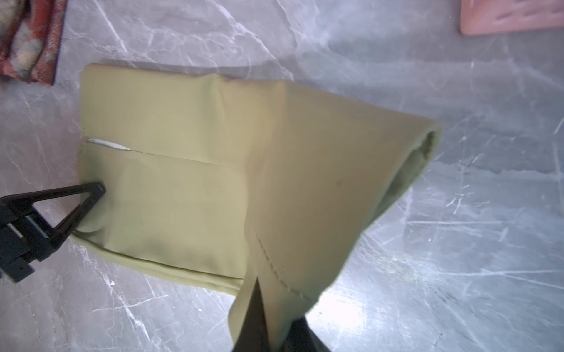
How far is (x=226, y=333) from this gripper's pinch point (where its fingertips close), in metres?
0.176

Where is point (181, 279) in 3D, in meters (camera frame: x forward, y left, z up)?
(0.228, 0.108, -0.118)

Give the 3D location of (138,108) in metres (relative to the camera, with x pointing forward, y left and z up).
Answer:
(0.236, 0.163, 0.069)

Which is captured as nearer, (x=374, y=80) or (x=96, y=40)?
(x=374, y=80)

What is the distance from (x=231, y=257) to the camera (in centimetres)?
21.3

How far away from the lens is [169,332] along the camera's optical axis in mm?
237

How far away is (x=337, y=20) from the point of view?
0.189m

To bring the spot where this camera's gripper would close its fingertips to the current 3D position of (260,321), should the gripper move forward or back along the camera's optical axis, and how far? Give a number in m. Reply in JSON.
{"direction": "back", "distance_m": 0.029}

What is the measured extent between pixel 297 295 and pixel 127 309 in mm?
295

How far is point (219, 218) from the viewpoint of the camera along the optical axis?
214 mm

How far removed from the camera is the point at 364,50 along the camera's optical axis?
0.597 feet

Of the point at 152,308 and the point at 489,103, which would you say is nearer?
the point at 489,103

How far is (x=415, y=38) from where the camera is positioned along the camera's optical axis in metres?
0.171

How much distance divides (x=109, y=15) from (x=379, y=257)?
435 mm

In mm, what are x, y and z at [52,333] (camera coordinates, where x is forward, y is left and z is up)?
(296, 334, -230)

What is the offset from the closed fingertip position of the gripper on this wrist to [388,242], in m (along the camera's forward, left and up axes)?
(0.079, -0.100, -0.009)

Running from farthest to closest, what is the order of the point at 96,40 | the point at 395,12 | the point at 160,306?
the point at 96,40, the point at 160,306, the point at 395,12

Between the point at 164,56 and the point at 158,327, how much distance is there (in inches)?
12.31

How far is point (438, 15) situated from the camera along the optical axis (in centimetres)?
16.6

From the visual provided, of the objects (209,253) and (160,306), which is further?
(160,306)

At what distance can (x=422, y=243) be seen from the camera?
167mm

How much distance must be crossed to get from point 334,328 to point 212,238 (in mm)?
146

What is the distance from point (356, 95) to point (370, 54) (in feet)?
0.119

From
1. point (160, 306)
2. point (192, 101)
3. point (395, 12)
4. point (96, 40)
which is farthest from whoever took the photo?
point (96, 40)

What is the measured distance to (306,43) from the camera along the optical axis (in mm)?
197

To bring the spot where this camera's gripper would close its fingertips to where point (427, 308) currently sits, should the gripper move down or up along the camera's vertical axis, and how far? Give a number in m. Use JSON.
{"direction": "down", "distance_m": 0.058}

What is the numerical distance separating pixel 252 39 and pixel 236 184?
0.481ft
